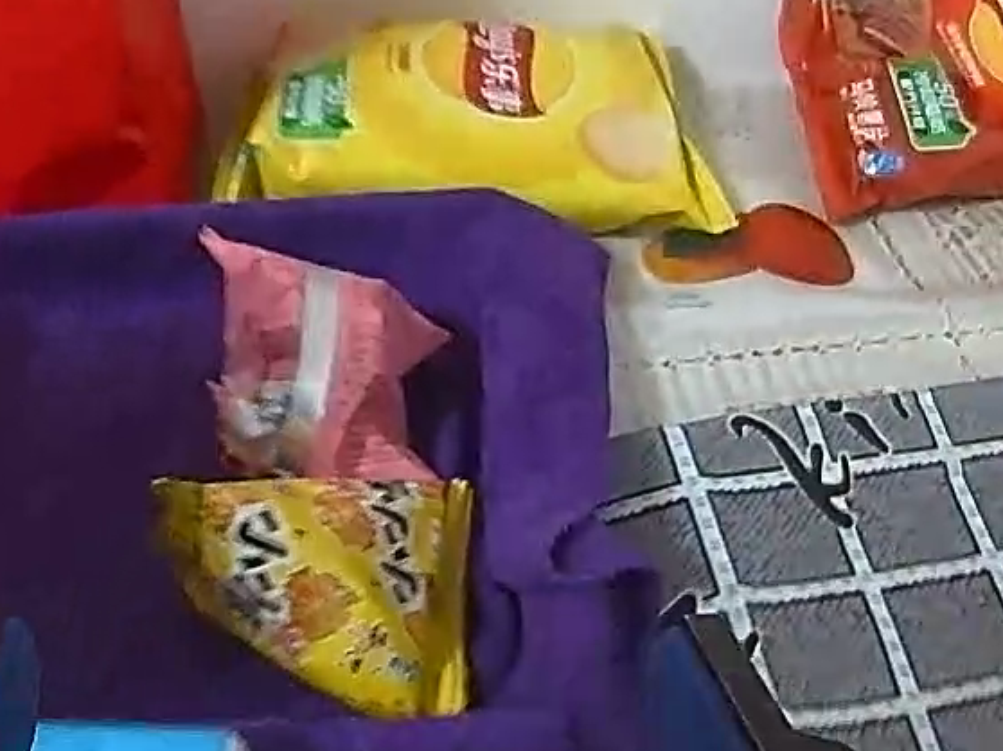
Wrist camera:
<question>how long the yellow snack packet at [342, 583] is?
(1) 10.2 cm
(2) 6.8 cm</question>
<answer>2</answer>
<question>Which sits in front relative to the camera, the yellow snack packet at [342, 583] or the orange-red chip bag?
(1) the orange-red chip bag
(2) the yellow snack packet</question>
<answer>2</answer>
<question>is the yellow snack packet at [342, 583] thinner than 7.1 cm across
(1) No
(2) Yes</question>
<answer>2</answer>
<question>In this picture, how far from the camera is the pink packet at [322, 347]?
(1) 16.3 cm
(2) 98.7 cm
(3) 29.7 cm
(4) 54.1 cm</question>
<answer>3</answer>
